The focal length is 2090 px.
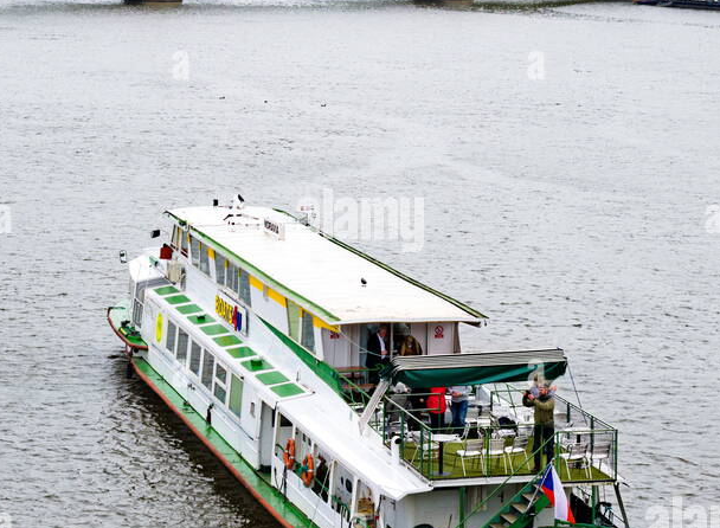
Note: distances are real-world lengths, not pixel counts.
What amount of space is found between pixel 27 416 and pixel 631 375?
11209 millimetres

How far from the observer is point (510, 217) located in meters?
55.4

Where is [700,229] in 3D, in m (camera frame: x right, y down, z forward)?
(8.84, -0.91, 54.29)

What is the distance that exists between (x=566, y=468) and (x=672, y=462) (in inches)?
272

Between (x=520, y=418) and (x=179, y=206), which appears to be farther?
(x=179, y=206)

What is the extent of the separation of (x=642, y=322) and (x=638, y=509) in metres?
12.7

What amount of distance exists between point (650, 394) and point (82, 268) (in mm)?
15402

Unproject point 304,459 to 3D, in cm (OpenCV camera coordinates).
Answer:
(-79, 282, 3012)

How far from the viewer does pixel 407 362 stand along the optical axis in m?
27.8

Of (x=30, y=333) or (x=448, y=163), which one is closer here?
(x=30, y=333)

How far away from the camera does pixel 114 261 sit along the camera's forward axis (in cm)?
4844

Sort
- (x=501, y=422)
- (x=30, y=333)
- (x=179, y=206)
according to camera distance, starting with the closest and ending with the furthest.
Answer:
(x=501, y=422)
(x=30, y=333)
(x=179, y=206)

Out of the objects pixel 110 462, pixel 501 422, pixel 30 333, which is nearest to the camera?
pixel 501 422

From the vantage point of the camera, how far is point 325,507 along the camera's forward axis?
29.0 metres

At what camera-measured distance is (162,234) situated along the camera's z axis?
41.8m

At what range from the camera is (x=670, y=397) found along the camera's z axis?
37455mm

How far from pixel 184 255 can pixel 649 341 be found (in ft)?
32.2

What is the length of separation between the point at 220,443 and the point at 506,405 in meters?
6.20

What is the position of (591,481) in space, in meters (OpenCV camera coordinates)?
(2.95, 2.77, 26.67)

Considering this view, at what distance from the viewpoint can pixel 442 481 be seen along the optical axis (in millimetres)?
26234

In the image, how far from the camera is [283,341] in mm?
32368

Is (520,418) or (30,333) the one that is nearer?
(520,418)

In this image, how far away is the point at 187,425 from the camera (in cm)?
3517
